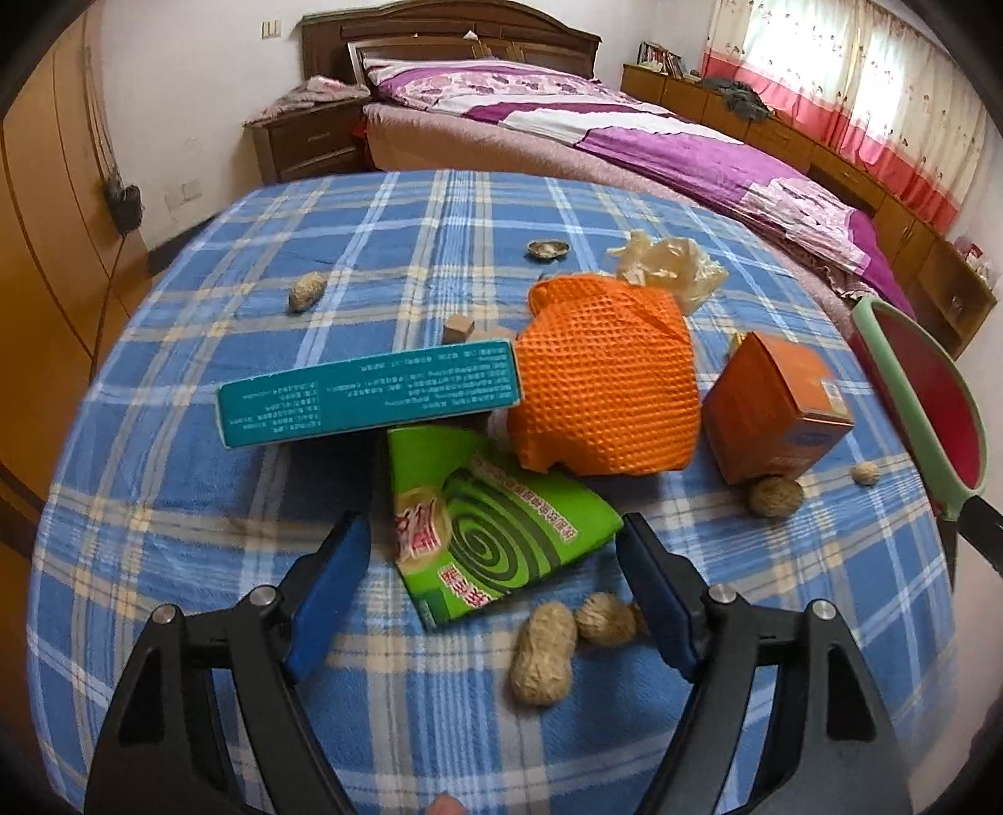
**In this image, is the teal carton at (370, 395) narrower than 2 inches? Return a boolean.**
true

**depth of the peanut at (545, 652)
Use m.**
0.091 meters

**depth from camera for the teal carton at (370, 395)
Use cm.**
9.9 centimeters

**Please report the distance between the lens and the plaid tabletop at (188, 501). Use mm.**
115 millimeters

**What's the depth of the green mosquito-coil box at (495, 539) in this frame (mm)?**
112 millimeters

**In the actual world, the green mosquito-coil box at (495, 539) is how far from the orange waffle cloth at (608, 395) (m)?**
0.056 meters

